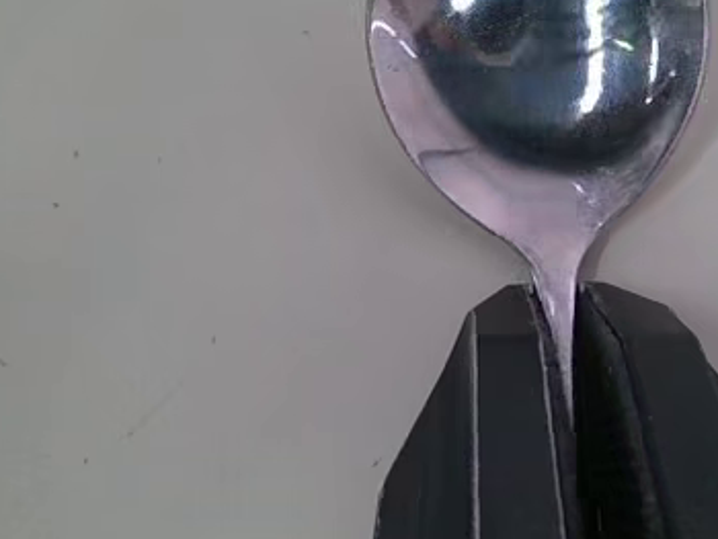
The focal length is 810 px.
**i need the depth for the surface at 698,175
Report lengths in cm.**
It's about 10.3 cm away.

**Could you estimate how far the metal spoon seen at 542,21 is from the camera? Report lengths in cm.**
Looks like 9.9 cm.

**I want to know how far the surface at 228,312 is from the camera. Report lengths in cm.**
I'd estimate 11.5 cm.

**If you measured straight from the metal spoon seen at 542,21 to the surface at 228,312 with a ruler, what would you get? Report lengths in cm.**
About 5.7 cm.

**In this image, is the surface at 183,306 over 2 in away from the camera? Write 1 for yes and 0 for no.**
1

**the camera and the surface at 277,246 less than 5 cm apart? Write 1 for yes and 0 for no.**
0

